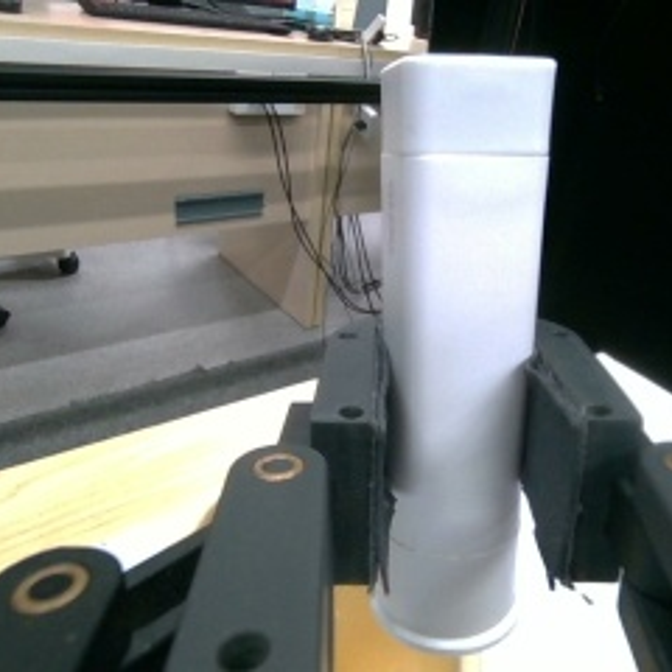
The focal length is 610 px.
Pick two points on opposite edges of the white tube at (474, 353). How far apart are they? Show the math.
Physical span ~ 2.1 cm
Opposite edges: (387, 349), (527, 357)
Span in the image = sqrt((527 - 387)**2 + (357 - 349)**2) = 140 px
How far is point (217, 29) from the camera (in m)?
1.314
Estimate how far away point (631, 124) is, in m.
1.062
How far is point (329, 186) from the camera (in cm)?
150.0
